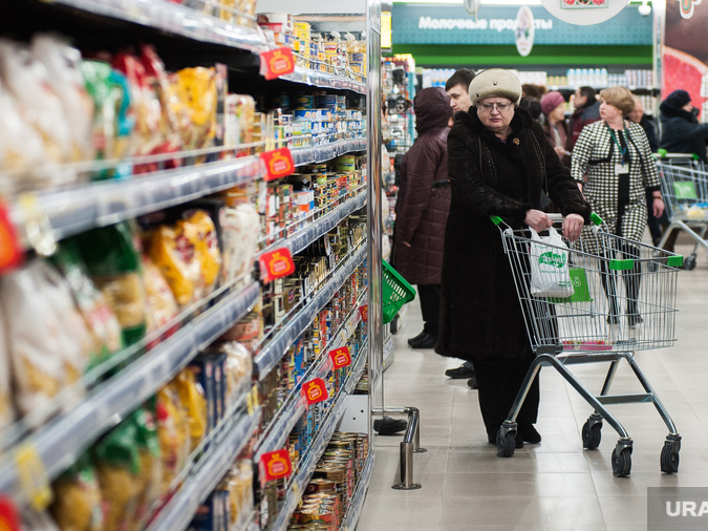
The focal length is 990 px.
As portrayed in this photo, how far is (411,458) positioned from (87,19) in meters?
2.89

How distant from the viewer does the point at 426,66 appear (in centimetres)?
1770

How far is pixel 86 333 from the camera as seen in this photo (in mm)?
1339

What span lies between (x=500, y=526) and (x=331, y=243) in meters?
1.30

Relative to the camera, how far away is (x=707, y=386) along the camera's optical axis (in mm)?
5913

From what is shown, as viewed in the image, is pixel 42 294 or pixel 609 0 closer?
pixel 42 294

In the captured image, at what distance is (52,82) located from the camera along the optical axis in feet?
4.26

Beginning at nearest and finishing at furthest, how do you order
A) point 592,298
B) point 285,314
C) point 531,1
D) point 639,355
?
point 285,314
point 592,298
point 639,355
point 531,1

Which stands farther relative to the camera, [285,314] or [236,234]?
[285,314]

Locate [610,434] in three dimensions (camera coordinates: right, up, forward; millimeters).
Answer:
(1303, -859, 4982)

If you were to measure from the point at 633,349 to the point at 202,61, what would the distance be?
8.52 feet

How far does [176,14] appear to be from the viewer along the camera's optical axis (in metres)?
1.66

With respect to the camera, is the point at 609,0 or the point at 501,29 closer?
the point at 609,0

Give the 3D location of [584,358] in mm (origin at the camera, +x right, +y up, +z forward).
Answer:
(1038, -418, 4424)

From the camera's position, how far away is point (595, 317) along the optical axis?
169 inches

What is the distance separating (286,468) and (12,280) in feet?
4.73

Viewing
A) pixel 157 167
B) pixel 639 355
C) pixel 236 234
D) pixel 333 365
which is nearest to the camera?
pixel 157 167

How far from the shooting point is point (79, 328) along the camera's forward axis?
4.31ft

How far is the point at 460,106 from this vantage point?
7.02m

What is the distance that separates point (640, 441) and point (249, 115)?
3194 mm

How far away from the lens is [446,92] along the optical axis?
695cm

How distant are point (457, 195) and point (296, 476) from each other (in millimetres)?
1971

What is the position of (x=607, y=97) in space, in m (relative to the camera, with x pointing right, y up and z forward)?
(1.87, 1.24, 7.22)
